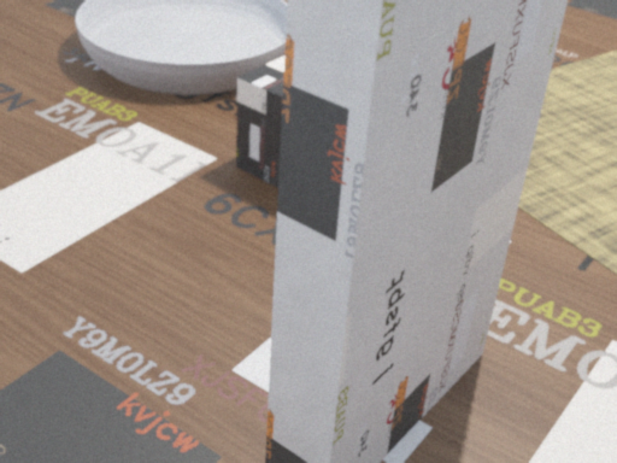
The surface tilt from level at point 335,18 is 90 degrees.
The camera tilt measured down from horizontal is 36 degrees.
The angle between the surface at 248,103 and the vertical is 0 degrees.
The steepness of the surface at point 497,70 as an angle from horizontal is 90 degrees.
